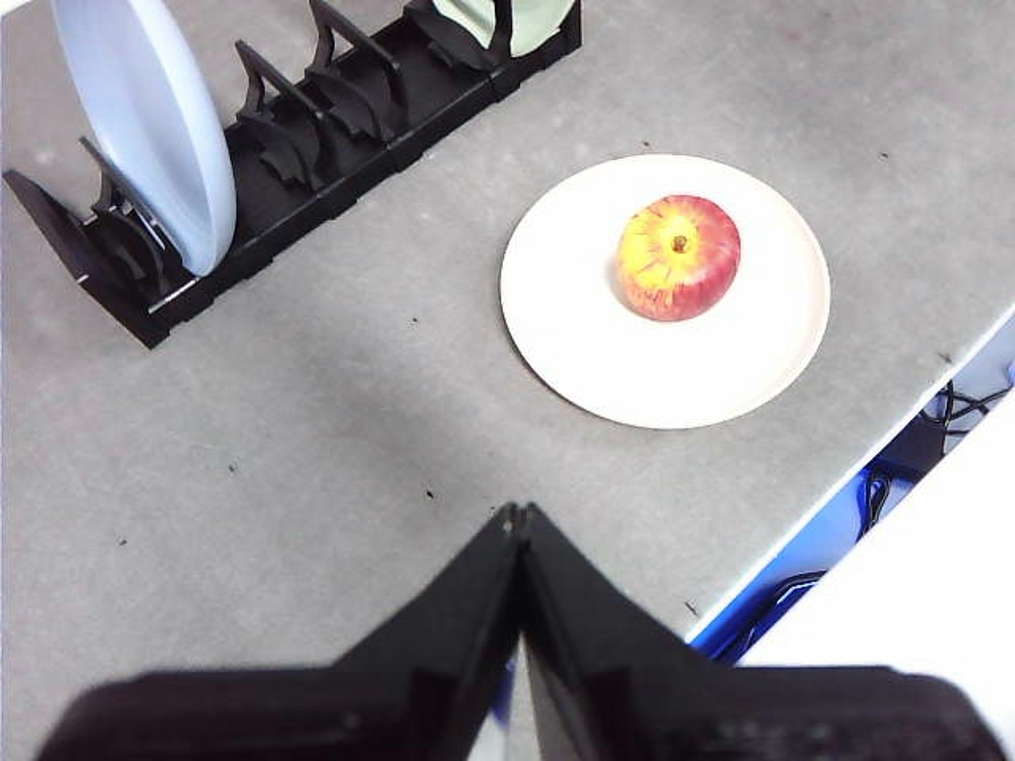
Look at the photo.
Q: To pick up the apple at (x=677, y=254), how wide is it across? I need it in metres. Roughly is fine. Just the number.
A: 0.07
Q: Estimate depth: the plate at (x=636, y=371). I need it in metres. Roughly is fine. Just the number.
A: 0.45
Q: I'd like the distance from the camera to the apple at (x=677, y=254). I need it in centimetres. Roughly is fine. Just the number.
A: 43
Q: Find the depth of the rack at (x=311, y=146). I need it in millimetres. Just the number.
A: 528
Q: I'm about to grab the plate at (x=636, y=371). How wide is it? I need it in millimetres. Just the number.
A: 207
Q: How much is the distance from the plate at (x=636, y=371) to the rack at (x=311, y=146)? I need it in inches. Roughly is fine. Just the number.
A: 11
